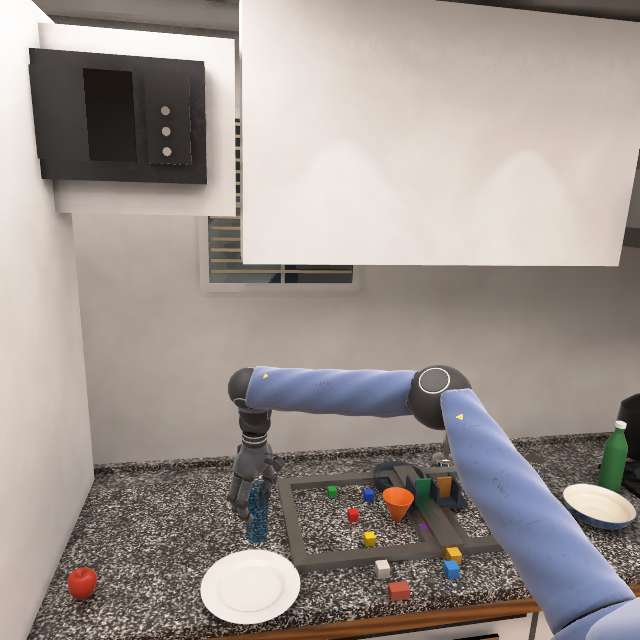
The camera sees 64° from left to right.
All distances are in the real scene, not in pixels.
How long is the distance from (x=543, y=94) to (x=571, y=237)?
1.545 ft

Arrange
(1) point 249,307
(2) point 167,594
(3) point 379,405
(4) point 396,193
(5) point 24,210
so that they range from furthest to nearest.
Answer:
(1) point 249,307, (4) point 396,193, (2) point 167,594, (5) point 24,210, (3) point 379,405

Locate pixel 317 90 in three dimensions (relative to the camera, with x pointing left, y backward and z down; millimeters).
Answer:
(7, -1469, -656)

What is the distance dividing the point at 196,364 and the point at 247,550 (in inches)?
42.74

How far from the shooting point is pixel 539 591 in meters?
0.673

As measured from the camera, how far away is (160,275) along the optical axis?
2.257 metres

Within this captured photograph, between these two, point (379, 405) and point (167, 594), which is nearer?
point (379, 405)

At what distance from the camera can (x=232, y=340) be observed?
239.1 centimetres

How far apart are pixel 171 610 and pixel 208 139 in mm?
1255

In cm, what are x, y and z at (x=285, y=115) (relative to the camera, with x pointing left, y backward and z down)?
(9.9, -147.0, -58.5)

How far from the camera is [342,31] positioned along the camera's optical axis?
1.442m

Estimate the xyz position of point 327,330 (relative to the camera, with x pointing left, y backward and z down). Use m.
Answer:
(-0.036, -2.465, 0.050)

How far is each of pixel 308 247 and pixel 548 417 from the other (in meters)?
1.956

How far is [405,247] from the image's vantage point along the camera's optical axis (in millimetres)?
1636

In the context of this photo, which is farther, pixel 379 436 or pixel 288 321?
pixel 379 436

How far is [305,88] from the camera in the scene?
146.2cm

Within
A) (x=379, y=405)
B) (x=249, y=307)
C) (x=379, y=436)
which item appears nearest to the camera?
(x=379, y=405)

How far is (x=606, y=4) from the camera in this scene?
2060 millimetres

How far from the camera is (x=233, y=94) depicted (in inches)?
57.07

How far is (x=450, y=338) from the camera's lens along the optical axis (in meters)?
2.597

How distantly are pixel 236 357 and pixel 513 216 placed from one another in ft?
4.474

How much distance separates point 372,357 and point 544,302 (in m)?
0.943

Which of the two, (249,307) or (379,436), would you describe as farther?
(379,436)
